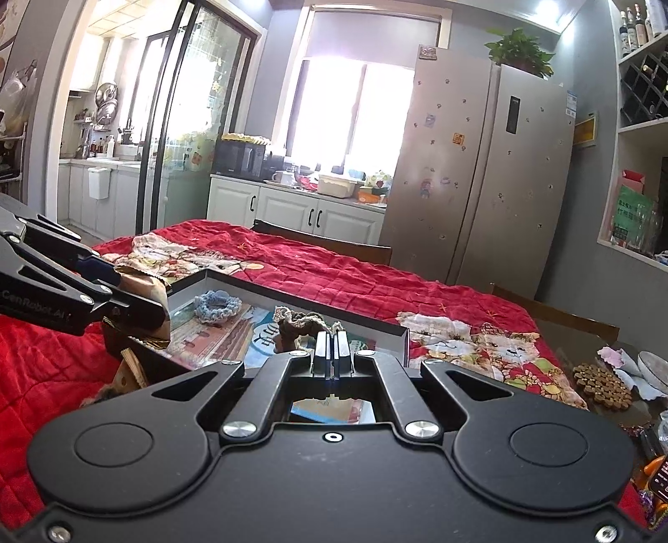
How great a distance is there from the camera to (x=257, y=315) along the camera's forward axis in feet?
1.397

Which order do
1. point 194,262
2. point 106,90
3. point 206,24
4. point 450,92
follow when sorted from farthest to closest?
point 106,90 > point 206,24 > point 450,92 > point 194,262

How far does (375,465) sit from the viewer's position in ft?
0.151

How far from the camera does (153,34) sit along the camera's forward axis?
2601mm

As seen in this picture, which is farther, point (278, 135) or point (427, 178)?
point (278, 135)

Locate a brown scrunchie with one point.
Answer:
(299,324)

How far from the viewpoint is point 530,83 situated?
1.165 m

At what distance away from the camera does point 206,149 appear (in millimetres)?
2238

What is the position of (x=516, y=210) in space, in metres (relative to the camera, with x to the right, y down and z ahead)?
(0.923, -0.262, 1.352)

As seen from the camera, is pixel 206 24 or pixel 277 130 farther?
pixel 277 130

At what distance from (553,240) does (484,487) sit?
177.8 centimetres

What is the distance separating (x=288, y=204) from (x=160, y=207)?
3.069ft

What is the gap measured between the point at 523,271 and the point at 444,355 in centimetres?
128.1

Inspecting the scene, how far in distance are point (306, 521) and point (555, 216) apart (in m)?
1.729

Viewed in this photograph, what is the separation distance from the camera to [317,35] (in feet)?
7.019

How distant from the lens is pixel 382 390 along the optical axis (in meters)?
0.074

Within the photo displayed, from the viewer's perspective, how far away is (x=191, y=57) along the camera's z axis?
5.591 feet

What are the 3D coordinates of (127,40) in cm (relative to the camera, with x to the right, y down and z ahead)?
(-264.5, -286.9, 255.5)
